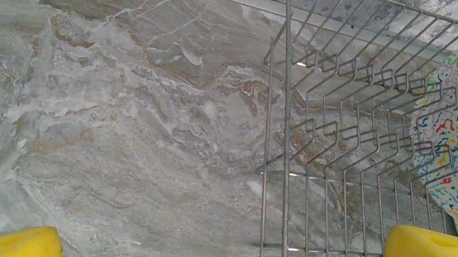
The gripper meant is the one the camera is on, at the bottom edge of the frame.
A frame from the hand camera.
Input: teleop check: sideways distance from claw to the multicolour floral plate at (446,122)? No need to be exact.
Output: Right: 29 cm
Input: How much further along its pointing direction must the tool tip go to reach the level of the multicolour floral plate at (446,122)? No need to be exact.
Output: About 31 cm
